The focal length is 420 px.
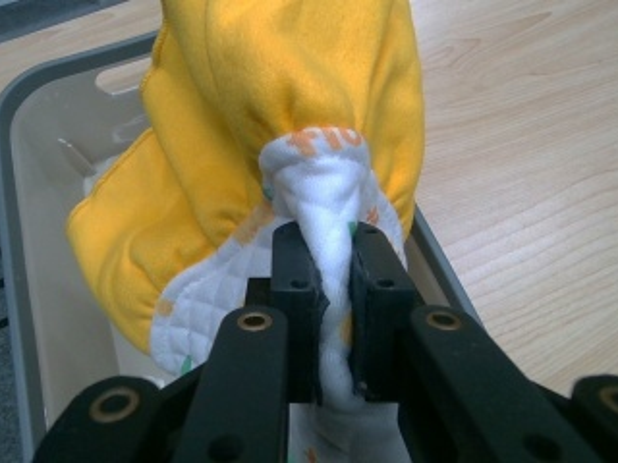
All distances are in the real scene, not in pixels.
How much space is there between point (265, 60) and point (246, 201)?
0.186ft

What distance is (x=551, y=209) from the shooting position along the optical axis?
302mm

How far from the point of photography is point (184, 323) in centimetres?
14.7

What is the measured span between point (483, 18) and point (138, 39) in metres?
0.294

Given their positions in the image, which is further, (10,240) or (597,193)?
(597,193)

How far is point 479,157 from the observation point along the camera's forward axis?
319mm

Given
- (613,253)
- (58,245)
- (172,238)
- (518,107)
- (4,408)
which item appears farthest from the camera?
(4,408)

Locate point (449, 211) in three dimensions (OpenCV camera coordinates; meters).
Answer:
(0.098, -0.014, 0.301)

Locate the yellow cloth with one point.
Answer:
(259,126)

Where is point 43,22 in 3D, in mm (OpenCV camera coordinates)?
(-770, -608, 1159)

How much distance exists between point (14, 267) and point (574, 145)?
14.63 inches

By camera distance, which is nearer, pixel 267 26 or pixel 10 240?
pixel 267 26

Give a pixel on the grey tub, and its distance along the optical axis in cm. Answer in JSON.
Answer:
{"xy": [8, 220], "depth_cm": 20.1}

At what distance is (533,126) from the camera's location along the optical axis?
0.329 metres

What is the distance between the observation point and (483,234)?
0.294m

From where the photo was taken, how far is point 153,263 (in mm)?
159

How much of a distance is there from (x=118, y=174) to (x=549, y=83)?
1.097ft

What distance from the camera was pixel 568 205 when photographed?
0.994ft

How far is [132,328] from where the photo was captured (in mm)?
167
